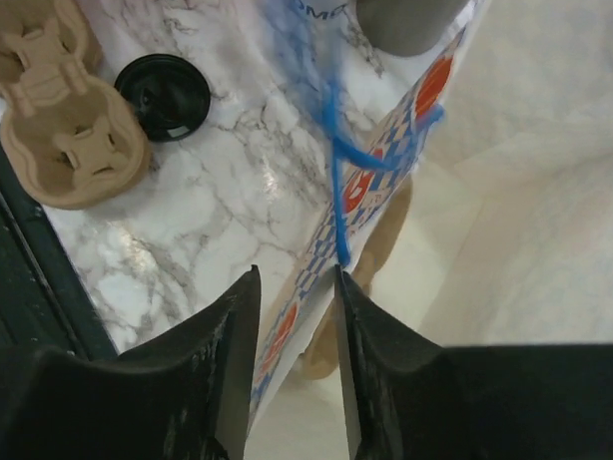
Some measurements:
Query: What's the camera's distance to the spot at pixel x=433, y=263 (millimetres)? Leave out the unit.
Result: 429
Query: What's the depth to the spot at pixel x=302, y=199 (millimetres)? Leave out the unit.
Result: 418
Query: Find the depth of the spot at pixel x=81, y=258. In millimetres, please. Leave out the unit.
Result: 390
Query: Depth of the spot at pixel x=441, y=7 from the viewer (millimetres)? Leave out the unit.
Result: 355
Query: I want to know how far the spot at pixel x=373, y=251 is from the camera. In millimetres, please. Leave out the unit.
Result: 409
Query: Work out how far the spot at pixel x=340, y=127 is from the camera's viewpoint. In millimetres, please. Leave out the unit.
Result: 428
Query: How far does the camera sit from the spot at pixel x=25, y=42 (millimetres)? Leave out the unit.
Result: 377
